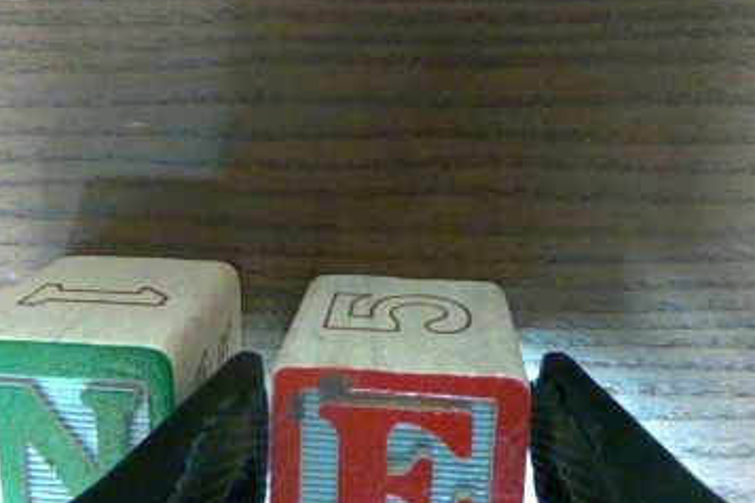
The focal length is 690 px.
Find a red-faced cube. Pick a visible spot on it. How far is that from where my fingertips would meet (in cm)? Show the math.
Where the fingertips would meet: at (385, 393), depth ≈ 9.5 cm
Red-faced cube: at (398, 446), depth ≈ 7.7 cm
Ahead = object depth - fingertip depth = 7.7 - 9.5 = -1.8 cm
Right of the fingertips ≈ 0.2 cm
Down from the fingertips ≈ 0.0 cm
Total distance = sqrt(ahead^2 + right^2 + down^2) = sqrt((-1.8)^2 + 0.2^2 + 0.0^2) = 1.8 cm
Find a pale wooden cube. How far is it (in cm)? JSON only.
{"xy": [75, 362], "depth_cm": 7.9}
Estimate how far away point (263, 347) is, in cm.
11.0
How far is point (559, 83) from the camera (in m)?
0.10
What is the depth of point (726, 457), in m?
0.11
